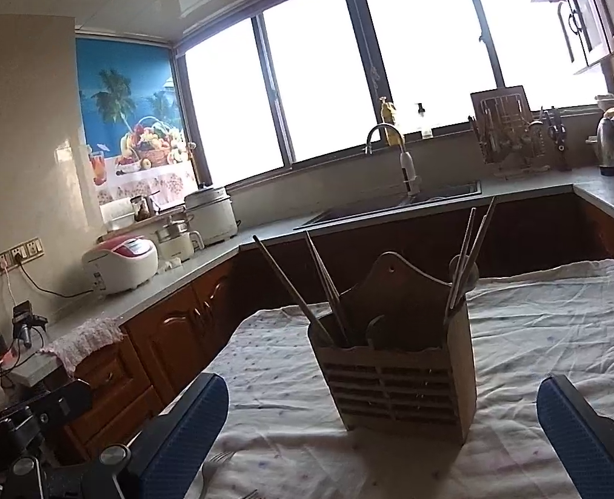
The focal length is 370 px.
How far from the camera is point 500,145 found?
56.96 inches

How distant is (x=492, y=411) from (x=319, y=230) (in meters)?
1.213

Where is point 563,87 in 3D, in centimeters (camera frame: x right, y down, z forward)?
(130.9, -90.3, 150.1)

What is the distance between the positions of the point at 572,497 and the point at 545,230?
1165mm

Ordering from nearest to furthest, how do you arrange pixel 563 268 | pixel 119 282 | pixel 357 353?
pixel 357 353 → pixel 563 268 → pixel 119 282

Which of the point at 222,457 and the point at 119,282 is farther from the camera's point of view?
the point at 119,282

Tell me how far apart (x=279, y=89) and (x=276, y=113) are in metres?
0.163

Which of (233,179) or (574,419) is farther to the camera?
(233,179)

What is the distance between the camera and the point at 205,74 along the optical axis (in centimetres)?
239.5

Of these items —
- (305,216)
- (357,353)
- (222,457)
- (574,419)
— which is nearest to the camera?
(574,419)

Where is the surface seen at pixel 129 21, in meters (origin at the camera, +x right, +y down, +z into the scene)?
(-1.182, -1.397, 1.823)

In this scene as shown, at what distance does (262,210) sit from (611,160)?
1907 mm

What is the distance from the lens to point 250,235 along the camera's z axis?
194.4 centimetres

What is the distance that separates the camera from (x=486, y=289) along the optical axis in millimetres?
591

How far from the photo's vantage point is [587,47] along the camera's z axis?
1063 mm

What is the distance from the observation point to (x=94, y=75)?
1753 mm

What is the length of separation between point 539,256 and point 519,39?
50.10 inches

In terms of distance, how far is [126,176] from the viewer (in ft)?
6.482

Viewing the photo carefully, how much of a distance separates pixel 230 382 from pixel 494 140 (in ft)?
4.799

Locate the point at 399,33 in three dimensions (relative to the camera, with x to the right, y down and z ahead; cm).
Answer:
(46.4, -123.7, 182.6)

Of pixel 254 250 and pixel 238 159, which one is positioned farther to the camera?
pixel 238 159

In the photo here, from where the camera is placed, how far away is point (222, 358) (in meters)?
0.682

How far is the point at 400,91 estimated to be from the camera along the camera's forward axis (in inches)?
74.94
